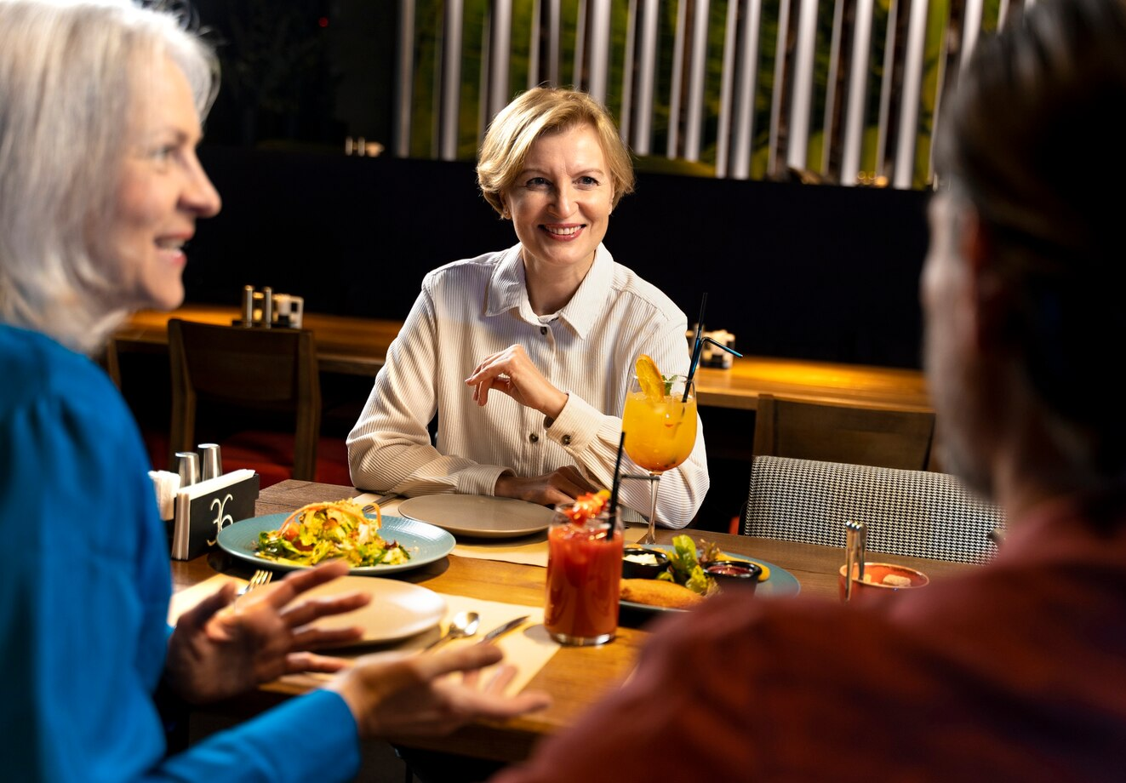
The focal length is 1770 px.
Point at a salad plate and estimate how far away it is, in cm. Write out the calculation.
Pixel: (391, 529)
Endpoints: (218, 541), (452, 545)
Size in pixels = sqrt((452 - 218)^2 + (545 - 541)^2) = 234 px
Real size ≈ 30.0 cm
Distance = focal length * real size / size in pixels = 1770 * 30.0 / 234 = 226.9 cm
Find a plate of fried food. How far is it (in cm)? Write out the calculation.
Pixel: (694, 578)
Endpoints: (623, 583), (791, 574)
Size in pixels = sqrt((791 - 623)^2 + (583 - 574)^2) = 168 px
Real size ≈ 20.7 cm
Distance = focal length * real size / size in pixels = 1770 * 20.7 / 168 = 218.1 cm
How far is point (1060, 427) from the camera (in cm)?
131.6
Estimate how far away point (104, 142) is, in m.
1.659
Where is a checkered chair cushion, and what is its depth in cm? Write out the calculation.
Pixel: (872, 504)
Endpoints: (749, 493), (1001, 526)
Size in pixels = sqrt((1001 - 749)^2 + (526 - 493)^2) = 254 px
Real size ≈ 39.0 cm
Distance = focal length * real size / size in pixels = 1770 * 39.0 / 254 = 271.8 cm
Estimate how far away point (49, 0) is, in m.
1.663
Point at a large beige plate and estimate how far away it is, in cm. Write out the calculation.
Pixel: (477, 515)
Endpoints: (397, 508), (551, 521)
Size in pixels = sqrt((551 - 397)^2 + (521 - 508)^2) = 155 px
Real size ≈ 21.5 cm
Distance = focal length * real size / size in pixels = 1770 * 21.5 / 155 = 245.5 cm
